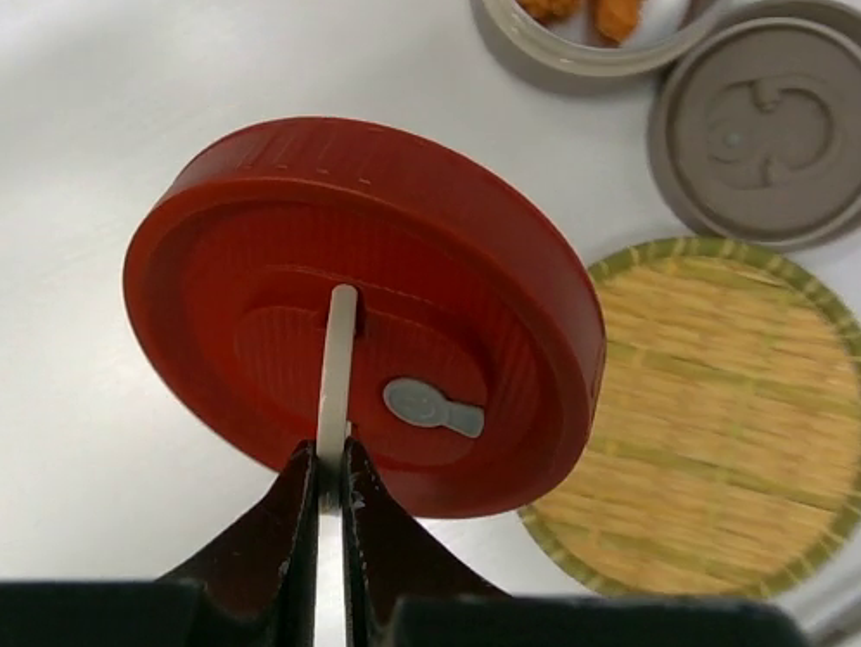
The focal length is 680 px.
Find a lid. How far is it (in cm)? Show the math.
Location: (478, 308)
Edge pixels: (136, 233), (598, 385)
Size in the image = sqrt((598 - 136)**2 + (385 - 233)**2) = 486 px
True size ~ 10.0 cm
Depth = focal length * true size / size in the image = 680 * 10.0 / 486 = 14.0 cm
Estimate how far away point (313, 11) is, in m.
0.341
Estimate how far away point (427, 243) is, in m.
0.121
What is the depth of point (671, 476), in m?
0.329
